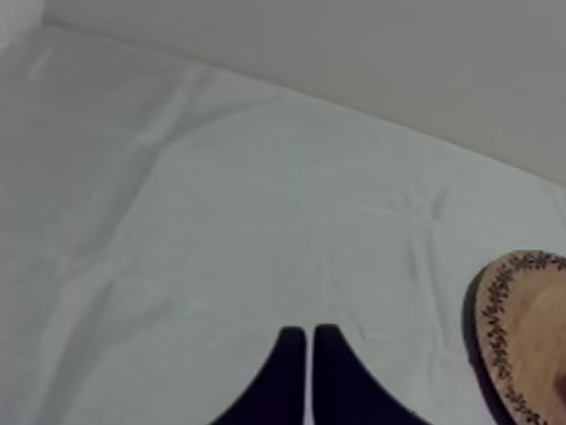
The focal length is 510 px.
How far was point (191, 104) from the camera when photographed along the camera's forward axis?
0.568m

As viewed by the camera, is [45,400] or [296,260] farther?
[296,260]

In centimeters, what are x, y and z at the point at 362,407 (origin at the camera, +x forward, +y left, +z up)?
(8.2, -1.3, -3.3)

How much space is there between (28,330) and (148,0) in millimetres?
484

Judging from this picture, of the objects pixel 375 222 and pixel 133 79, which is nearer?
pixel 375 222

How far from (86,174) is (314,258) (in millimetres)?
217

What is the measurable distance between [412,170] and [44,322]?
17.37 inches

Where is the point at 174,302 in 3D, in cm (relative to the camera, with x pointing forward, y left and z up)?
(35.4, 7.7, -6.4)

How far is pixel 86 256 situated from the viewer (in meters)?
0.366

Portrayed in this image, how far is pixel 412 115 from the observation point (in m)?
0.675

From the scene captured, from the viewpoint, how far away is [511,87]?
0.637 meters

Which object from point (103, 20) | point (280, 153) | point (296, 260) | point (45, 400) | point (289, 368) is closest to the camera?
point (289, 368)

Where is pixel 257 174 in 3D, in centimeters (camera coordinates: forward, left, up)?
(50.1, 2.5, 3.7)

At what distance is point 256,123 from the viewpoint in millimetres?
580

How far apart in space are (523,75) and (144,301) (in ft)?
1.856

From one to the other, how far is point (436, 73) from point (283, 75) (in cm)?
20.5

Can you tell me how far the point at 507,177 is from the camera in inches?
25.83

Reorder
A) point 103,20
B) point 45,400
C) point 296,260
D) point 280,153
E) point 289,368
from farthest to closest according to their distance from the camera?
point 103,20 > point 280,153 > point 296,260 > point 45,400 > point 289,368

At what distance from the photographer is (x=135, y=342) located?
12.58 inches

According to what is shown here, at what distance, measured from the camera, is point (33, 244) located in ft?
1.177

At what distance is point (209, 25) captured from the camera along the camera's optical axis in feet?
2.089

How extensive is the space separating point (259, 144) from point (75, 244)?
24.2 centimetres

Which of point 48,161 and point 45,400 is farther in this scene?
point 48,161
